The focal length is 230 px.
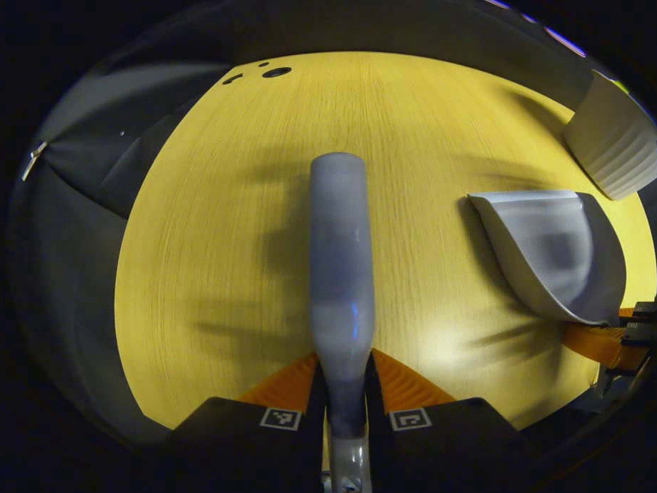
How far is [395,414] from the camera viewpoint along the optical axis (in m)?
0.062

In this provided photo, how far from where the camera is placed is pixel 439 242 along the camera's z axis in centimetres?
17.4

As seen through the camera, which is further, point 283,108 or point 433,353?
point 283,108

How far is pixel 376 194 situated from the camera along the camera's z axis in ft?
0.629

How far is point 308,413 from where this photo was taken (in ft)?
0.233

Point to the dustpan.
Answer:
(551,253)

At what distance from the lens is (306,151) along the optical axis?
8.32 inches

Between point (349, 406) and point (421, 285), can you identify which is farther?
point (421, 285)

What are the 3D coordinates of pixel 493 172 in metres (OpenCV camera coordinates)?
(0.180, -0.095, 0.192)

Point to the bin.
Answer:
(612, 149)

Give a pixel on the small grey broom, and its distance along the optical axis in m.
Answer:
[339, 274], 0.111 m

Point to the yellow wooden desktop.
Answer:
(226, 224)

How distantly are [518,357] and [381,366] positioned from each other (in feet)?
0.506

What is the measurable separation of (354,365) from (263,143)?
244 mm

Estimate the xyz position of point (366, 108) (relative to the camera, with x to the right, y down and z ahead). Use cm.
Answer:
(4.2, -19.1, 22.9)

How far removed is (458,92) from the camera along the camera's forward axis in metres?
0.250

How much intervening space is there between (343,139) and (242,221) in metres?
0.137

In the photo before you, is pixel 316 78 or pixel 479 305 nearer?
pixel 479 305

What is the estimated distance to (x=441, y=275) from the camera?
16.6 cm

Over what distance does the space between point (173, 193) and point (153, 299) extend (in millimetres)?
133

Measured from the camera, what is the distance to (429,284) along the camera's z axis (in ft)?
0.539
